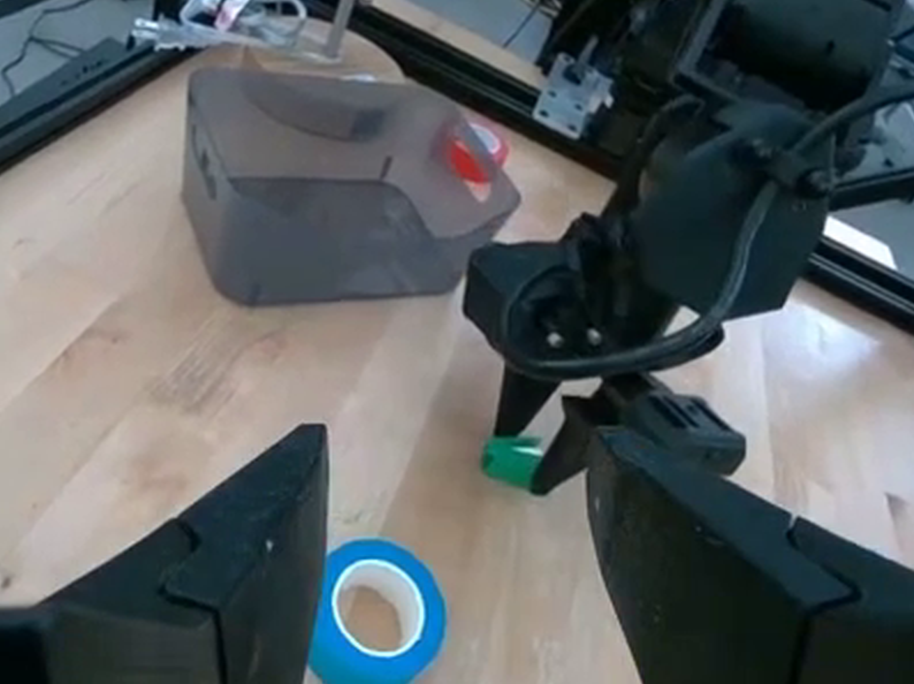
Is the blue tape roll left or right of the gripper, and by how much?
=> left: 1.8 cm
Give me the range from the camera to the blue tape roll.
(1) 30.1 cm (2) 17.6 cm
=> (1) 30.1 cm
